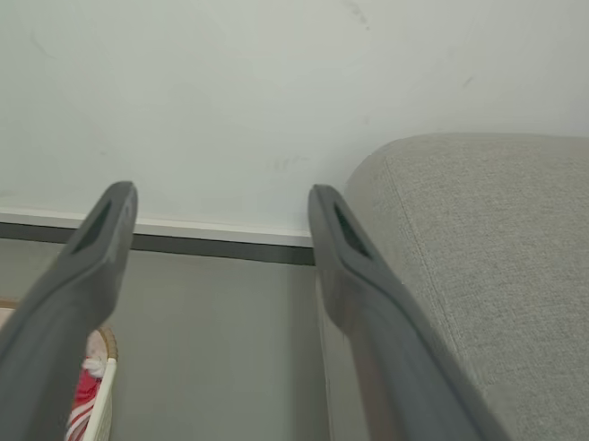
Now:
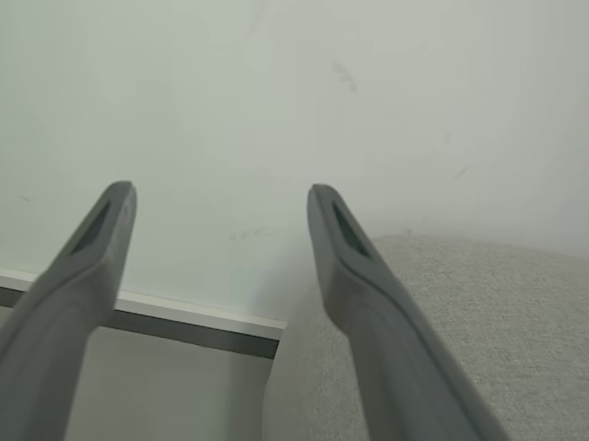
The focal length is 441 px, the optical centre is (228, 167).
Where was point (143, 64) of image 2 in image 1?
[183, 27]
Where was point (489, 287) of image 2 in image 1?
[475, 159]
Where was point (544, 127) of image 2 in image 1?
[532, 31]
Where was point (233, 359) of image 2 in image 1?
[288, 271]
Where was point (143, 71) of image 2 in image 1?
[184, 32]
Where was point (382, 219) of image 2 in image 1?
[400, 131]
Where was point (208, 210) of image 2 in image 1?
[251, 143]
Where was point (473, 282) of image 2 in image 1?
[463, 157]
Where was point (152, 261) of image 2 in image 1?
[210, 193]
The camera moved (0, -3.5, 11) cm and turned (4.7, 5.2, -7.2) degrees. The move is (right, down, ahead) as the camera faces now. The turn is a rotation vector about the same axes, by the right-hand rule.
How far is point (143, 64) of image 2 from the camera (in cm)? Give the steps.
In image 1: (183, 27)
Lens distortion: small
Without the rotation = (183, 27) rotated by (-4.7, -5.2, 7.2) degrees = (159, 58)
Shift in x = 159 - 143 = 16 px
Pixels from centre = 159 - 228 = -69 px
Depth = (focal length * move right - pixels from centre * move ahead) / shift = (441 * 0 - (-69) * 11) / 16 = (0 - (-759)) / 16 = 759 / 16 = 47.4 cm
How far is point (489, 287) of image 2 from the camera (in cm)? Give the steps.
In image 1: (475, 159)
Lens distortion: small
Without the rotation = (475, 159) rotated by (-4.7, -5.2, 7.2) degrees = (423, 222)
Shift in x = 423 - 489 = -66 px
Pixels from centre = 423 - 228 = 195 px
Depth = (focal length * move right - pixels from centre * move ahead) / shift = (441 * 0 - 195 * 11) / (-66) = (0 - 2145) / (-66) = -2145 / (-66) = 32.5 cm
